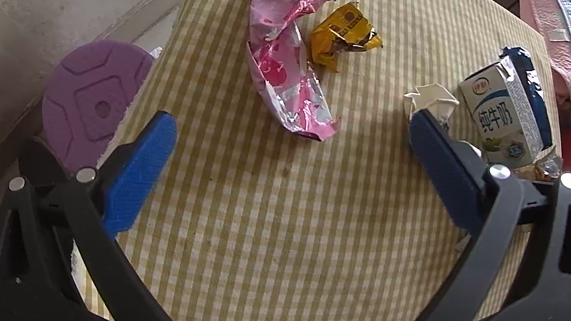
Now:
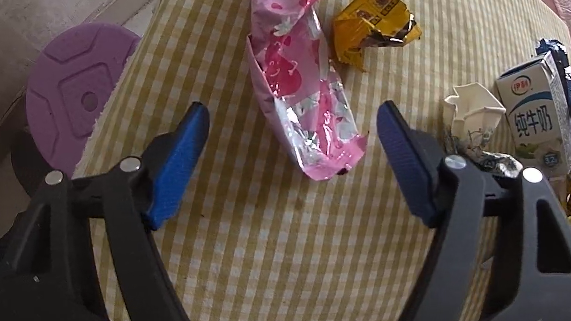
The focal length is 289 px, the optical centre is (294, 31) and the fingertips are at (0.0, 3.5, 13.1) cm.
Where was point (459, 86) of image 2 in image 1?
[420, 86]
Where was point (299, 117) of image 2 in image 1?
[284, 102]
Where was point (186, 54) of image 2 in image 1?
[200, 57]
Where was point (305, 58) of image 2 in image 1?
[289, 60]
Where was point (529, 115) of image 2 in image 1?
[490, 112]
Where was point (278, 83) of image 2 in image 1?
[269, 77]
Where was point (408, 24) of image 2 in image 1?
[369, 35]
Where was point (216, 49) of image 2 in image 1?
[223, 54]
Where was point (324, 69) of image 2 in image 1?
[303, 68]
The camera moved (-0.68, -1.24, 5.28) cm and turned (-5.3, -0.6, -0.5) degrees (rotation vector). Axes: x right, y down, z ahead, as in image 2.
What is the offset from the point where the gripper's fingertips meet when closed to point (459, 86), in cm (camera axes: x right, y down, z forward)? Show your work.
Match in image 1: (420, 86)
Lens distortion: too large to triangulate
Depth: about 18.4 cm
Right of the camera: about 12.1 cm
Down from the camera: about 4.1 cm
From the fingertips = (right, down, depth) - fingertips = (12.1, 4.1, 18.4) - (0.0, 3.5, 13.1) = (12.1, 0.6, 5.3) cm
Between the fingers? no
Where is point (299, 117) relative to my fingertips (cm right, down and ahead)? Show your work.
Match in image 1: (284, 102)
Lens distortion: small
With the camera's turn undone = (284, 102) rotated by (5.3, 0.6, 0.5) degrees = (287, 74)
Shift in y = 74 - 117 = -43 px
Pixels from centre = 74 - 31 = 43 px
Depth = (focal length * move down - pixels from centre * move ahead) / shift = (289 * (-1.24) - 43 * 5.28) / (-43) = (-358.36 - 227.04) / (-43) = -585.4 / (-43) = 13.6 cm
Right of the camera: about 0.3 cm
Down from the camera: about 4.2 cm
From the fingertips = (right, down, depth) - fingertips = (0.3, 4.2, 13.6) - (0.0, 3.5, 13.1) = (0.3, 0.7, 0.5) cm
Between the fingers? yes
